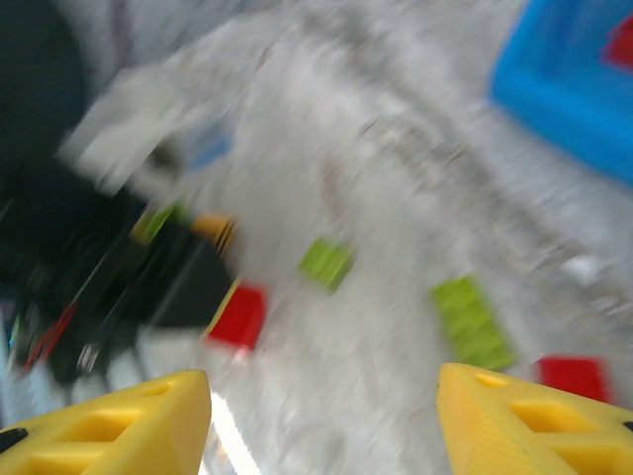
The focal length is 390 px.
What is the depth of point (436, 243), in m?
0.306
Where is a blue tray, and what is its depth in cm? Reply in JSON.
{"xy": [596, 96], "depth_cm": 33.7}
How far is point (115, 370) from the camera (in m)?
0.312
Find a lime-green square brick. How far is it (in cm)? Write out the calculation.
Location: (326, 262)
Edge pixels: (309, 250), (346, 273)
Span in the image = √((346 - 309)² + (273 - 250)²) = 44 px
Real span ≈ 3.5 cm
Distance from the camera = focal length · real span / span in the image = 390 · 3.5 / 44 = 31.0 cm
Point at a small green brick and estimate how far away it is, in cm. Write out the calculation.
Location: (471, 329)
Edge pixels: (448, 337), (494, 316)
Span in the image = √((494 - 448)² + (337 - 316)²) = 51 px
Real span ≈ 3.3 cm
Distance from the camera = focal length · real span / span in the image = 390 · 3.3 / 51 = 25.2 cm
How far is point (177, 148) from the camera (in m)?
0.216
